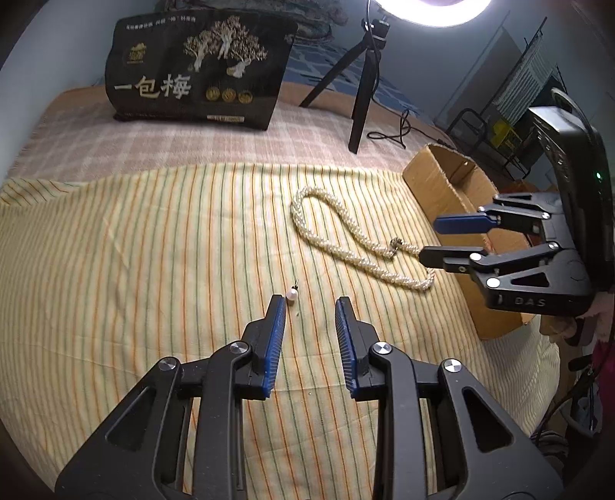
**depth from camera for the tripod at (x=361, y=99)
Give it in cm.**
28.4 cm.

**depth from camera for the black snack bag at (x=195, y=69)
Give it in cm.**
19.3 cm.

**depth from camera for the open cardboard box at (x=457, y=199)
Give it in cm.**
22.3 cm.

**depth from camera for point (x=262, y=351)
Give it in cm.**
7.6 cm.

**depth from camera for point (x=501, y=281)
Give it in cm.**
10.5 cm.

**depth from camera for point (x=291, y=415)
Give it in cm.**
12.7 cm.

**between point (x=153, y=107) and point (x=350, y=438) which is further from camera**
Point (x=153, y=107).

